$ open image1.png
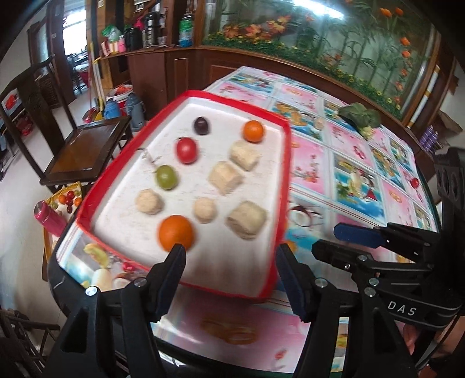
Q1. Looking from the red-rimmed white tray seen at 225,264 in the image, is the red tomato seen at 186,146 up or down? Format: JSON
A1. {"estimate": "up"}

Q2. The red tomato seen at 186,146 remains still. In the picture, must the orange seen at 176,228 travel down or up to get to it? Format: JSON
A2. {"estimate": "up"}

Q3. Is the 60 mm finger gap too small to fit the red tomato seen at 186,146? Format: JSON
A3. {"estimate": false}

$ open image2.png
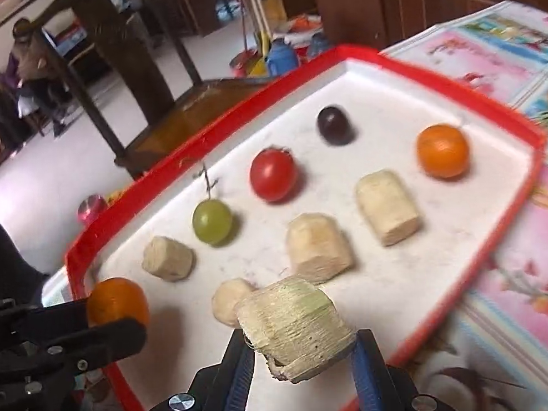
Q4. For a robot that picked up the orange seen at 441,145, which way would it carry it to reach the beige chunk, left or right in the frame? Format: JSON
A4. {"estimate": "left"}

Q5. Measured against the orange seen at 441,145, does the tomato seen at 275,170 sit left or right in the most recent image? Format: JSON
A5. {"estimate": "left"}

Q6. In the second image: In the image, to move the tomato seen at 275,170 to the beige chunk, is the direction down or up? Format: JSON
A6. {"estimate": "down"}

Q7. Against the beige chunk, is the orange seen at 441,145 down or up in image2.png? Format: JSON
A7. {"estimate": "up"}

